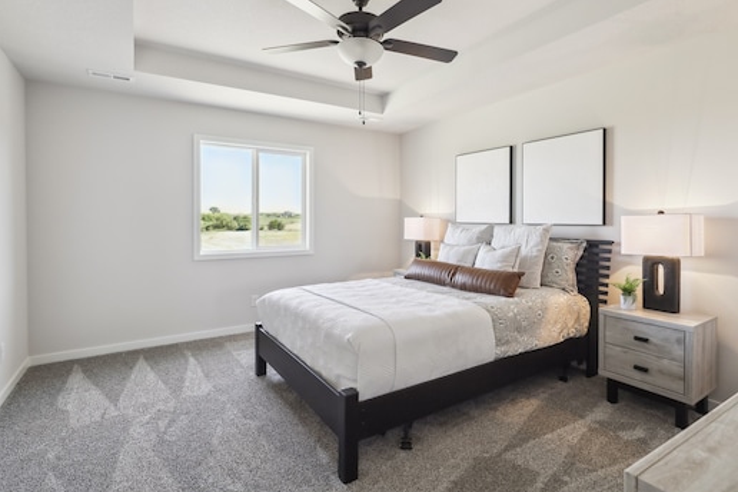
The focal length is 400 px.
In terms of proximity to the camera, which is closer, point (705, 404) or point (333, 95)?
point (705, 404)

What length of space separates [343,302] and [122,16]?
229 centimetres

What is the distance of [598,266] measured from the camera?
3.19m

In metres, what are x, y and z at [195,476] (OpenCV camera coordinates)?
(-0.87, 1.16, 2.16)

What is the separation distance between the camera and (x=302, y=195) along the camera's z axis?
5.16 metres

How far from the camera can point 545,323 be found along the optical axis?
2924 mm

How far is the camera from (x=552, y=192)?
3610mm

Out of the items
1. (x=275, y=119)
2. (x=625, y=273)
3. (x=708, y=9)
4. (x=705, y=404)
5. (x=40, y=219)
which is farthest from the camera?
(x=275, y=119)

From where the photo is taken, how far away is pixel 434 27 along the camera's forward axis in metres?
2.98

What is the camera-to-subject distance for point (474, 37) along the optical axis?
3.16 meters

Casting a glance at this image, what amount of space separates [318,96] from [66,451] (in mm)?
3507

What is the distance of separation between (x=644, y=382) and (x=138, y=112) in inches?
195

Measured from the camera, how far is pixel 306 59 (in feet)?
12.0

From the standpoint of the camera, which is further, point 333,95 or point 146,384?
point 333,95

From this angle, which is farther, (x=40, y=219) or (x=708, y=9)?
(x=40, y=219)

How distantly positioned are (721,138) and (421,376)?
2.57 m

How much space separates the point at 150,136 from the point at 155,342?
2103 mm

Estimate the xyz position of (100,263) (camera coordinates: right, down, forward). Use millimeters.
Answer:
(-2566, 158, 4053)

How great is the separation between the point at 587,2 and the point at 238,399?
3.63 metres

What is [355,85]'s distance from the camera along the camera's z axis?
440 cm

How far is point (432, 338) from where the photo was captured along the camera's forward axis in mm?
2372

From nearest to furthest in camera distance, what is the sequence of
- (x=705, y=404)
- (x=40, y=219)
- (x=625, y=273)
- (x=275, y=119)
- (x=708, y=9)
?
(x=708, y=9)
(x=705, y=404)
(x=625, y=273)
(x=40, y=219)
(x=275, y=119)

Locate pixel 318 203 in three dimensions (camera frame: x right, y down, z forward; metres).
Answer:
(-0.63, -0.55, 5.14)
